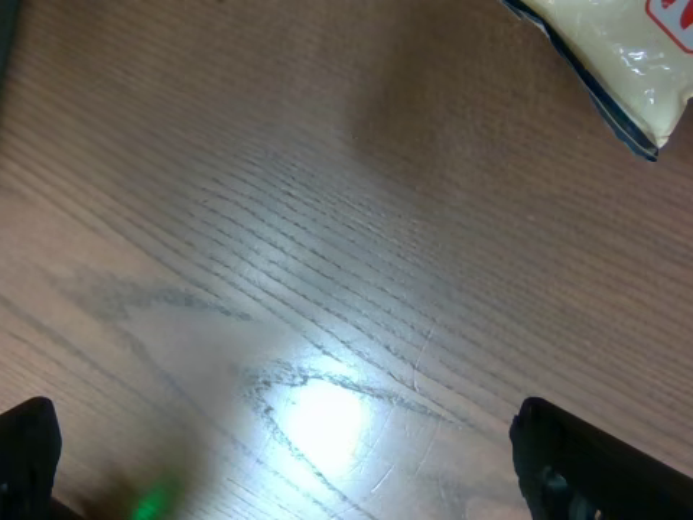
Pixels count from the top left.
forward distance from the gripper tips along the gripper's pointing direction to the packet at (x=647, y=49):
7.4 centimeters
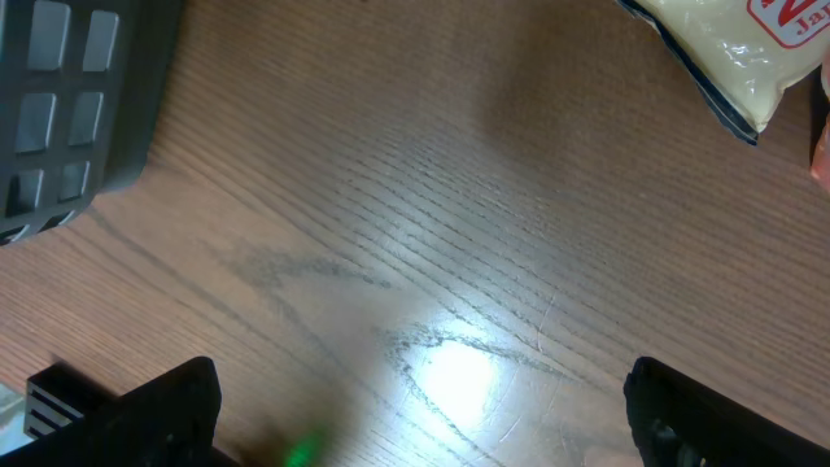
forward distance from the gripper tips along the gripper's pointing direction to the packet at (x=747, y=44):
7.4 centimeters
